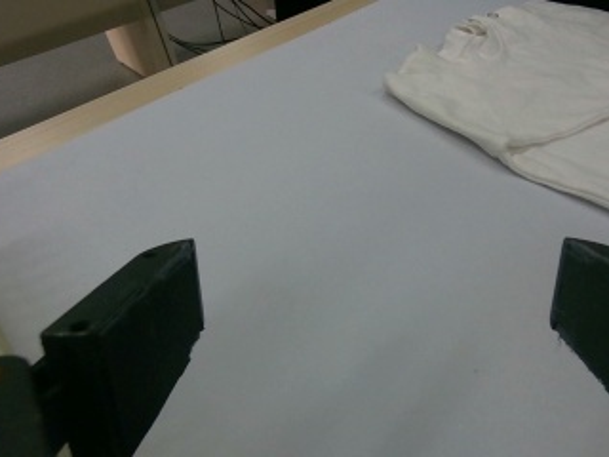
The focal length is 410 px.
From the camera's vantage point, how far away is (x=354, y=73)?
1.303 feet

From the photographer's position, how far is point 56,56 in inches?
88.26

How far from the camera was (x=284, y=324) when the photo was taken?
0.220m

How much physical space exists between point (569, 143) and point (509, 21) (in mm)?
211

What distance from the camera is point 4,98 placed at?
1.975 m

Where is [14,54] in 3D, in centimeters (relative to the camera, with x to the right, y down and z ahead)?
(-91.9, -55.5, 140.4)

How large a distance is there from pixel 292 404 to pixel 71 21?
1649 mm

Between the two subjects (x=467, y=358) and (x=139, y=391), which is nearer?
(x=139, y=391)

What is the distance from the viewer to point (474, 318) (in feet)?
0.676

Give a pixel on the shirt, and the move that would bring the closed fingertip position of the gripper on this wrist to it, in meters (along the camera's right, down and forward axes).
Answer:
(596, 105), offset (0.214, -0.106, 0.197)

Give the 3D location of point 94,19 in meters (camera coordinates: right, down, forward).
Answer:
(-0.712, -0.711, 1.475)

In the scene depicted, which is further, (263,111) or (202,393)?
(263,111)

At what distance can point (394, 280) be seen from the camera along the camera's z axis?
229 mm

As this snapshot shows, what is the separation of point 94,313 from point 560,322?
94mm

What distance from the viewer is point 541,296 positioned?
0.209 meters

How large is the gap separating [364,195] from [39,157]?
0.272m

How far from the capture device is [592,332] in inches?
3.08
